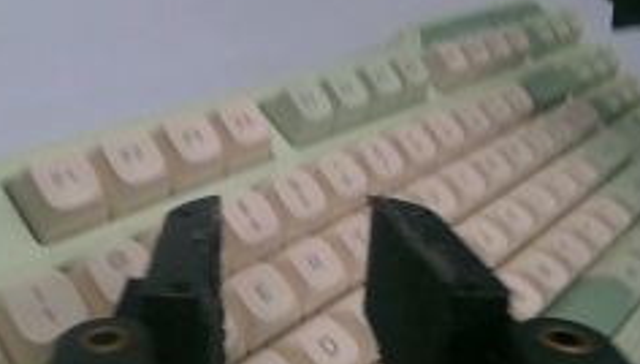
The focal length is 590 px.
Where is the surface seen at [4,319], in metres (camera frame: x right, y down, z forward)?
(-0.060, 0.026, 0.103)

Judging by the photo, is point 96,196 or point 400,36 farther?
point 400,36

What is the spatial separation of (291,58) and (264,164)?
0.117 metres

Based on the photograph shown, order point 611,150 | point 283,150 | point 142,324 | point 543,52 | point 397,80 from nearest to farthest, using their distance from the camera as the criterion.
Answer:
point 142,324, point 283,150, point 397,80, point 611,150, point 543,52

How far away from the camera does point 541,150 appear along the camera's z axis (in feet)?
0.794

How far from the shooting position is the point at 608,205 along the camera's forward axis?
0.234 meters

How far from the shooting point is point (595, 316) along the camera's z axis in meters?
0.189

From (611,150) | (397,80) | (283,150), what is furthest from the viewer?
(611,150)

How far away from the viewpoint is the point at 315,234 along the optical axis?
16.1 cm

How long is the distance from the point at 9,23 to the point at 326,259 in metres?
0.160

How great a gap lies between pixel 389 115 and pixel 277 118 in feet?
0.162

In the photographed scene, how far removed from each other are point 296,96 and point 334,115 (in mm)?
15

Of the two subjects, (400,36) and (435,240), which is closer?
(435,240)

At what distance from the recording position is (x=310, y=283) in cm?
14.7

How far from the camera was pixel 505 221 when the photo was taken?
20.0cm

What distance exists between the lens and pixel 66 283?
0.372 feet

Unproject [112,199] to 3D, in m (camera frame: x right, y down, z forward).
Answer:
(-0.050, 0.004, 0.137)

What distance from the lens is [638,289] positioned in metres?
0.207

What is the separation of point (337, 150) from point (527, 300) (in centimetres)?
7.2

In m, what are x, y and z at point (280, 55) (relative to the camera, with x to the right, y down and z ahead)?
(-0.019, -0.058, 0.279)

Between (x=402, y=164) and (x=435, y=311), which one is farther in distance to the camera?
(x=402, y=164)

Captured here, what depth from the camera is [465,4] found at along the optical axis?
406mm

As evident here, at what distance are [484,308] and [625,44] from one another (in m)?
0.458
